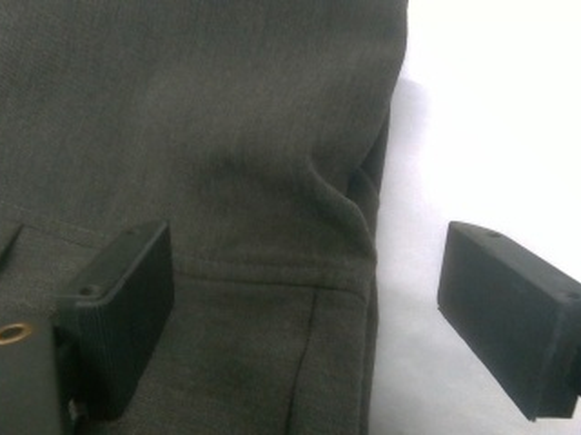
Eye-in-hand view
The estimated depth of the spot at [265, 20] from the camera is 0.16 m.
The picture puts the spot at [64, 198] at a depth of 0.16 m.
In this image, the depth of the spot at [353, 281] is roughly 0.12 m.
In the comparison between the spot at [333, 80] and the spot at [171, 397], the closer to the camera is the spot at [171, 397].
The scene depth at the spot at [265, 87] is 0.15 m.
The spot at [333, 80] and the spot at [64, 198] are 0.12 m apart.
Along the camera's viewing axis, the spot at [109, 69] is 0.16 m out.
